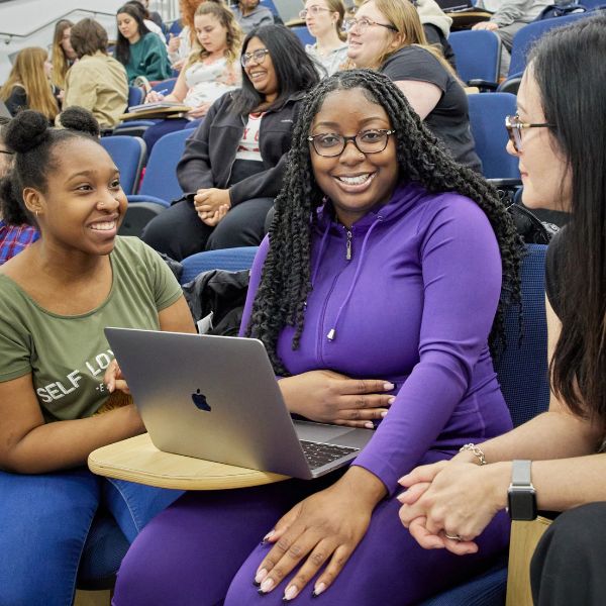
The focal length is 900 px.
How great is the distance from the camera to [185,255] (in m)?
3.31

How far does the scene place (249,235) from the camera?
10.2ft

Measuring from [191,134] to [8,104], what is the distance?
8.30 feet

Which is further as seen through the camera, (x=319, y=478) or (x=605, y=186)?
(x=319, y=478)

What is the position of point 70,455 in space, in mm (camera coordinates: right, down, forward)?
(-448, 293, 1734)

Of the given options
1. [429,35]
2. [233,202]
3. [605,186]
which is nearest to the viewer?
[605,186]

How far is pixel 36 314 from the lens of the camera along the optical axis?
1818mm

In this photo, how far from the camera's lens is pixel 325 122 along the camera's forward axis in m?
1.78

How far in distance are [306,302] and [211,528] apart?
1.59ft

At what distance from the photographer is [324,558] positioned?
1.35 metres

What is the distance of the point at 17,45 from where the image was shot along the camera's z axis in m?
9.58

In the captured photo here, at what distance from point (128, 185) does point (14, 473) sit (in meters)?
2.45

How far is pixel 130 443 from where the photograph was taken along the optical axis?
1.62 meters

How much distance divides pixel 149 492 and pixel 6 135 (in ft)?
2.68

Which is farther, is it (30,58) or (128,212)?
(30,58)

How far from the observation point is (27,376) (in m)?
1.77

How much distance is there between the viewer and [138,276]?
6.59 feet

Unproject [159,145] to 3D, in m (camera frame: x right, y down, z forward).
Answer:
(-0.65, -0.71, 4.10)

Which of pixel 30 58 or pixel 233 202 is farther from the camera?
pixel 30 58

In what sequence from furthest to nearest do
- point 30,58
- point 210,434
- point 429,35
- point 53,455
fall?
point 30,58 → point 429,35 → point 53,455 → point 210,434

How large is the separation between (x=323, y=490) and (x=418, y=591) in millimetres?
211

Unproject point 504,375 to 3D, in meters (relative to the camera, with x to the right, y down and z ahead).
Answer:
(0.40, 0.14, 1.79)

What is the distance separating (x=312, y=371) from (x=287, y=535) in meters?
0.39
